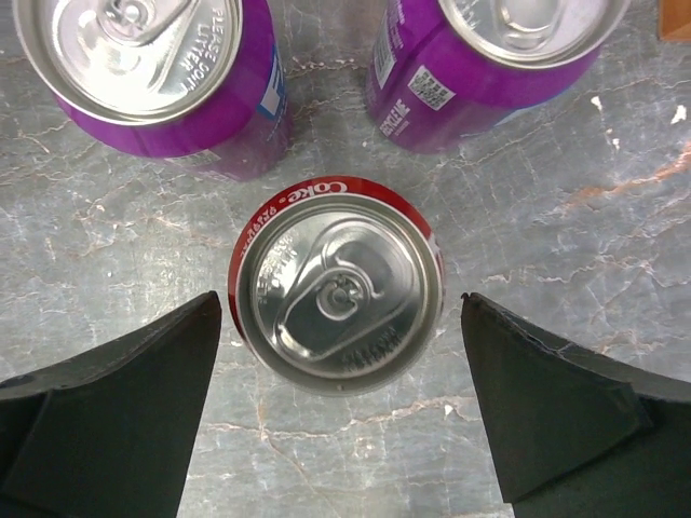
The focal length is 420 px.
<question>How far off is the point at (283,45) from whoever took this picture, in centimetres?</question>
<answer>About 21.1 cm</answer>
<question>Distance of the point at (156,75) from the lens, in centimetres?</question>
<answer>About 10.3 cm</answer>
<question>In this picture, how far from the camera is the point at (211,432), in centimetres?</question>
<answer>About 22.8 cm</answer>
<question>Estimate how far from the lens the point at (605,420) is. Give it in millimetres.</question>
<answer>About 70 mm</answer>
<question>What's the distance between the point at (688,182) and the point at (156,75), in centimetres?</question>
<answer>About 26.9 cm</answer>
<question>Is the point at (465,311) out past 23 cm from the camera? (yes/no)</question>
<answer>No</answer>
